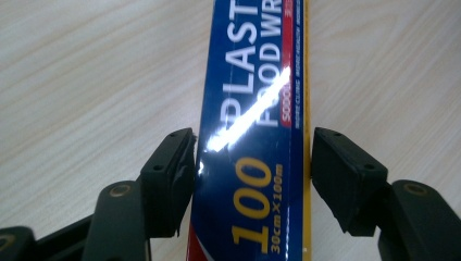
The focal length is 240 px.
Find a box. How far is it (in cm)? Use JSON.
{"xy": [250, 216], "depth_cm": 8.0}
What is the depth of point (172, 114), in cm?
15.4
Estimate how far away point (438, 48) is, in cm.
19.5
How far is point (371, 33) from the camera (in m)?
0.19
